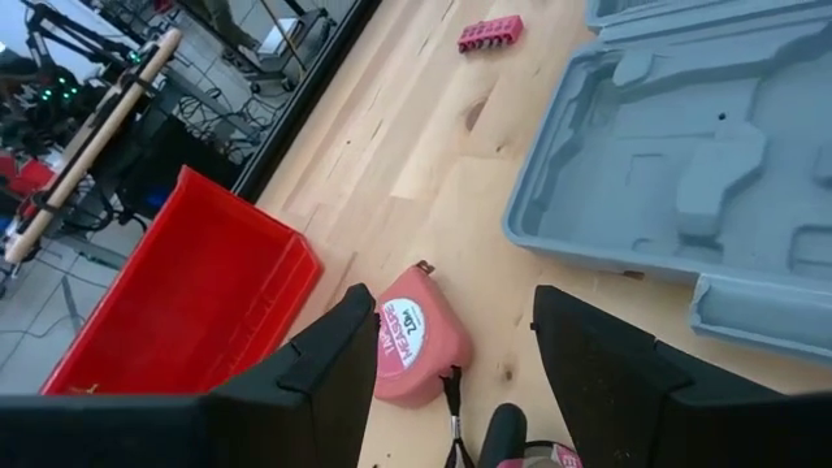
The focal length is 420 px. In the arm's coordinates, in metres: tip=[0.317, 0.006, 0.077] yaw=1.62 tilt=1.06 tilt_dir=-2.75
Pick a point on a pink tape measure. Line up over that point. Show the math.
Pink tape measure: at (416, 345)
Going straight down, the gripper lands at: (553, 387)
Error right in the image ≈ -0.056 m
Error up in the image ≈ 0.025 m
Image right, in the arm's axes = (cos(yaw), sin(yaw)) = (cos(1.62), sin(1.62)) = (-0.049, 0.999)
Image up, in the arm's axes = (-sin(yaw), cos(yaw)) = (-0.999, -0.049)
Move = error right · image right + error up · image up = -0.056 · (-0.049, 0.999) + 0.025 · (-0.999, -0.049) = (-0.022, -0.057) m
Goal = tip + move = (0.317, 0.006) + (-0.022, -0.057) = (0.295, -0.051) m
Length of the move = √((-0.022)² + (-0.057)²) = 0.061 m
Lined up before moving (within 0.02 m)? 0.061 ≥ 0.02, so no
